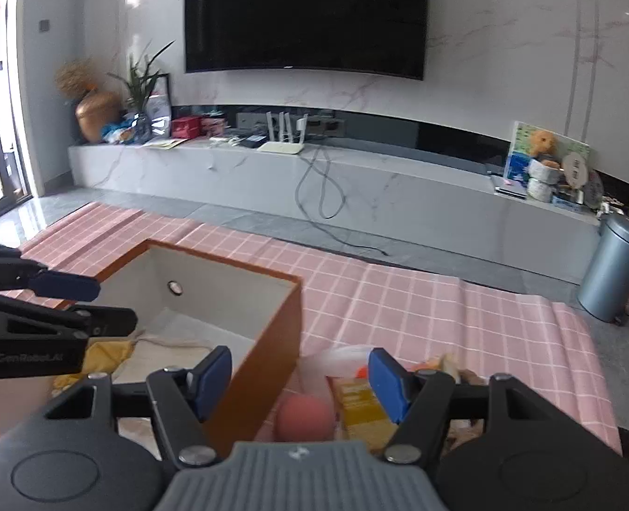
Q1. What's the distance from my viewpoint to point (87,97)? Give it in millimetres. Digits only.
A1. 1802

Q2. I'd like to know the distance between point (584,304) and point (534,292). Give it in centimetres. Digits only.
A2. 26.4

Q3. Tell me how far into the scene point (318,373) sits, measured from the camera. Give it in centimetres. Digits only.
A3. 39.2

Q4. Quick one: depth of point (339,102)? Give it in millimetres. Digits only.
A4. 1577

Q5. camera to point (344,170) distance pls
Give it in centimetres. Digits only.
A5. 146.4

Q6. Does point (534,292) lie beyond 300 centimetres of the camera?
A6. no

